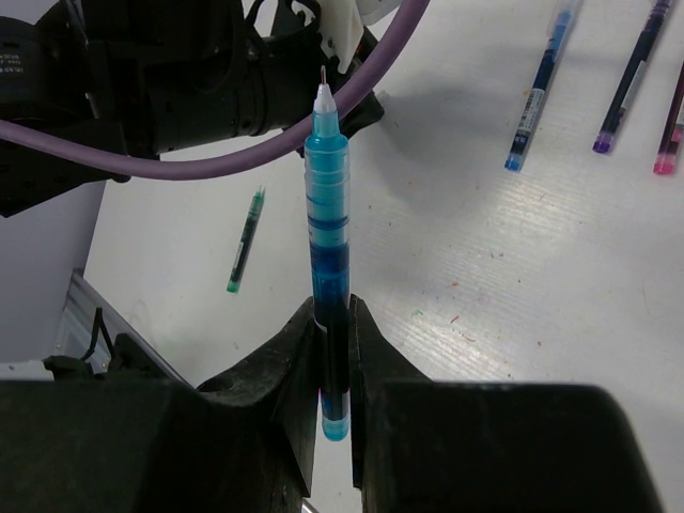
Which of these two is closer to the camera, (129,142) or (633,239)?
(129,142)

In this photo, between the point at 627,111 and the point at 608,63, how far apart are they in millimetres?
37

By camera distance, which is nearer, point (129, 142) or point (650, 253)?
point (129, 142)

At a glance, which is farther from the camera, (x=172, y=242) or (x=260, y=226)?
(x=172, y=242)

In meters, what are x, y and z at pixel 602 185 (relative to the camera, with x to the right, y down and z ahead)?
(0.166, -0.045, 0.274)

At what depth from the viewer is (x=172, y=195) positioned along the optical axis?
1.841 ft

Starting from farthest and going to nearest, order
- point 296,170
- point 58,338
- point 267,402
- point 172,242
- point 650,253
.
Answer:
point 58,338 → point 172,242 → point 296,170 → point 650,253 → point 267,402

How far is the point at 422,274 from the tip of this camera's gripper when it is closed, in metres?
0.206

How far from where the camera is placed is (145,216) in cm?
59.6

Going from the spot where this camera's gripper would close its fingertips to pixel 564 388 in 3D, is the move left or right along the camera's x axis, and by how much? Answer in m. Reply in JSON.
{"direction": "right", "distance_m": 0.023}

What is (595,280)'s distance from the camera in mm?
273

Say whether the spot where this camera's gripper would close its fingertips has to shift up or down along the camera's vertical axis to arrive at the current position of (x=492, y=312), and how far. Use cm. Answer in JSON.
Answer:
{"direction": "down", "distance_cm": 2.5}

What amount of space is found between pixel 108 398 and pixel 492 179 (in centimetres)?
31.7

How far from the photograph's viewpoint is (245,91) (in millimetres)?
235

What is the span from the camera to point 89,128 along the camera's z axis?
0.618 feet

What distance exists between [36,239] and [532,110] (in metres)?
0.714

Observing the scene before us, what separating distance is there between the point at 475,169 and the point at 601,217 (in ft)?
0.311

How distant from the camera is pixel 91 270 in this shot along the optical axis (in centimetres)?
68.4

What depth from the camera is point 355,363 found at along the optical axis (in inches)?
3.48

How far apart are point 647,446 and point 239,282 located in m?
0.385

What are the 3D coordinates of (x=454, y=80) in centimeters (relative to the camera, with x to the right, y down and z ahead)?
(8.5, -14.1, 33.8)

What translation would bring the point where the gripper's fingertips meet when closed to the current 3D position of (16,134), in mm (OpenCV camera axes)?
(-126, -66, 14)

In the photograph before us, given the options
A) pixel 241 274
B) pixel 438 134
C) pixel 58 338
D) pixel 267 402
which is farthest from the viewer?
pixel 58 338

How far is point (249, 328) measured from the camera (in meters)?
0.459

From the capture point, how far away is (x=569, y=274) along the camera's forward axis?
0.926 feet

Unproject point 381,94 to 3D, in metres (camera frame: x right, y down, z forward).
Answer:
(0.028, -0.145, 0.379)

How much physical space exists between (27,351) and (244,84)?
2.372ft
